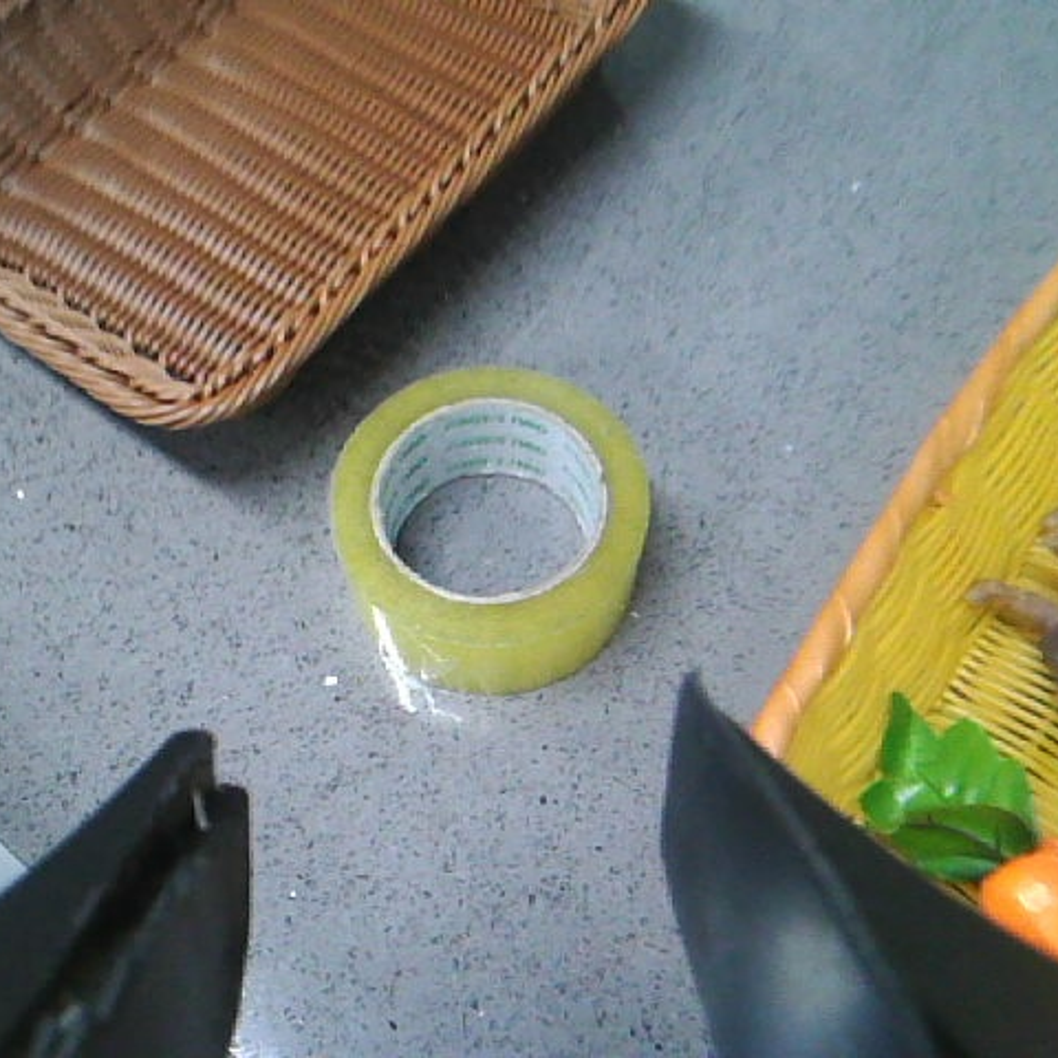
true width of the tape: 0.107 m
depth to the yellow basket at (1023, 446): 0.384 m
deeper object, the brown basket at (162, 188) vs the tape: the brown basket
